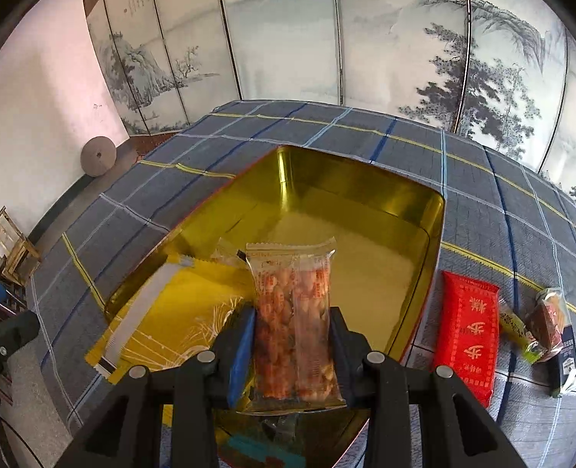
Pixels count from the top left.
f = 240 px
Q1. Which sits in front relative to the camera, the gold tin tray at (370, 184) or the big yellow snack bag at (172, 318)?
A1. The big yellow snack bag is in front.

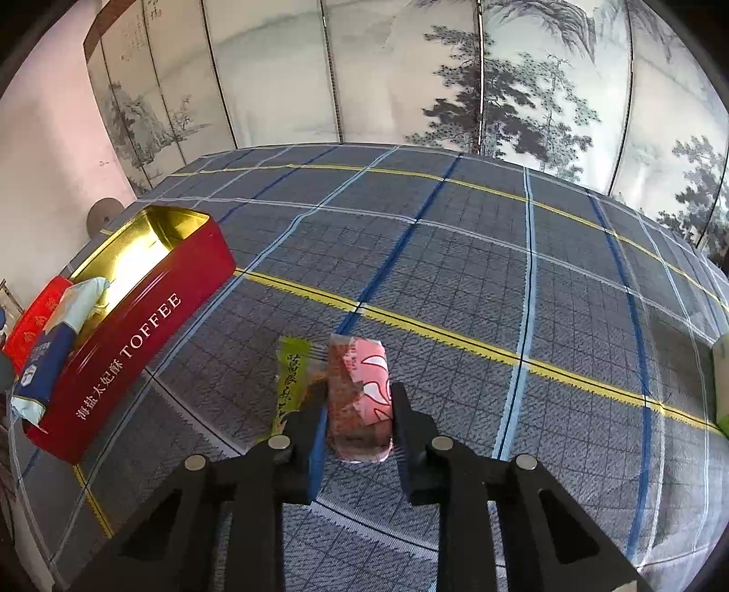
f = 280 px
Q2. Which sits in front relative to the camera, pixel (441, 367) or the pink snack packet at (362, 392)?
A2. The pink snack packet at (362, 392) is in front.

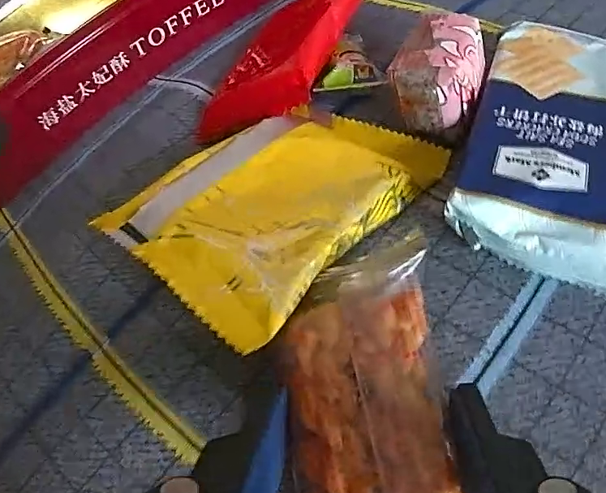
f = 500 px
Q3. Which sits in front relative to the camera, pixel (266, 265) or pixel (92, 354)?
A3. Pixel (266, 265) is in front.

